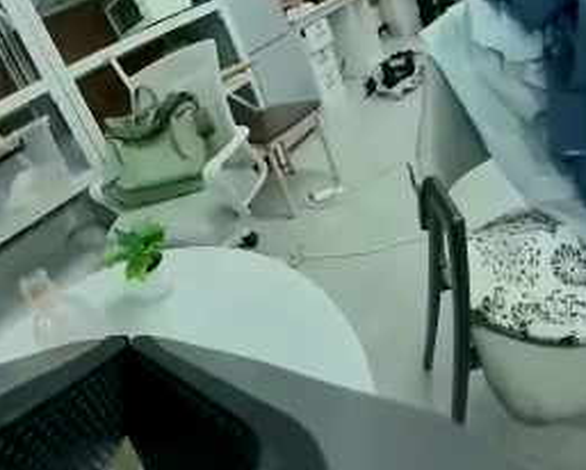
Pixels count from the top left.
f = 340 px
| the spot at pixel (51, 140) compared to the spot at pixel (372, 74), nearer | The spot at pixel (51, 140) |
| the spot at pixel (5, 53) compared to the spot at pixel (199, 265), nearer | The spot at pixel (199, 265) |
| the spot at pixel (131, 135) compared to the spot at pixel (338, 231), nearer | The spot at pixel (131, 135) |
| depth reading for the spot at pixel (163, 119) | 112 cm |
| estimated 3D distance, the spot at pixel (163, 119) to the spot at pixel (338, 231) | 81 cm |
